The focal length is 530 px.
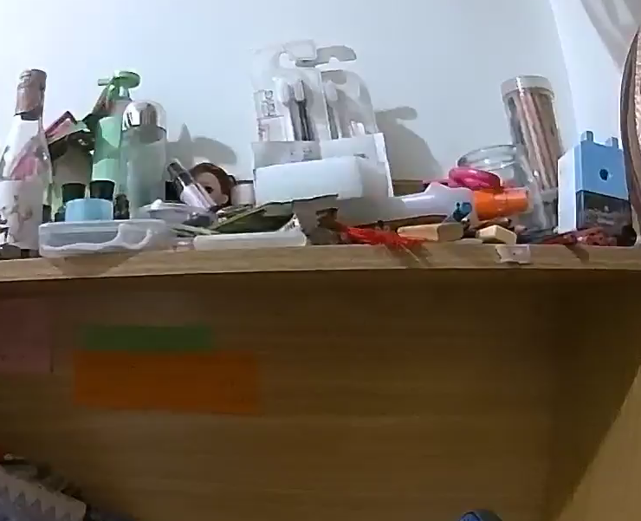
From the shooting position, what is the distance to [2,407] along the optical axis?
530 mm

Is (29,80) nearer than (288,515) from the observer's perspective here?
Yes

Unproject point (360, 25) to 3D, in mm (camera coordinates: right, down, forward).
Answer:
(56, -278, 591)

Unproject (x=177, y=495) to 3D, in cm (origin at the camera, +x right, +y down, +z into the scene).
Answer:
(-15.0, 25.0, 51.9)

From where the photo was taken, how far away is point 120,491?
519mm

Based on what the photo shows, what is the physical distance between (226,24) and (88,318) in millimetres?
379

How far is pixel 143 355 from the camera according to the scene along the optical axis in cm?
53.5

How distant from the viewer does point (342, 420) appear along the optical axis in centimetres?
52.6

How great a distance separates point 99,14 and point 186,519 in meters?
0.626

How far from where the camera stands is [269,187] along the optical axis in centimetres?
38.1

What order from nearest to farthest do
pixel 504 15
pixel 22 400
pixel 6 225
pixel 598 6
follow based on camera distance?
pixel 6 225
pixel 598 6
pixel 22 400
pixel 504 15

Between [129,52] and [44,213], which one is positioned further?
[129,52]

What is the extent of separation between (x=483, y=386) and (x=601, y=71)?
36.2 centimetres

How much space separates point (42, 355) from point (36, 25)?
44.2 centimetres

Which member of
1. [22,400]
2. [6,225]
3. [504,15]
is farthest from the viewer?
[504,15]

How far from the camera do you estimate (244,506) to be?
517 mm

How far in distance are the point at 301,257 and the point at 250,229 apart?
0.163 feet

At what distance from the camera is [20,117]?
0.392 meters

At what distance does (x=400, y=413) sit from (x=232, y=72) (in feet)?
1.357

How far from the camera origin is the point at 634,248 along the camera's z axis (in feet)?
1.056

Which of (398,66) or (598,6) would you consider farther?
(398,66)

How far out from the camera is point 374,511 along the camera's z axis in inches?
20.26

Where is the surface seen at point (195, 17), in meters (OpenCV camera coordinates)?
(-0.137, -0.301, 0.595)
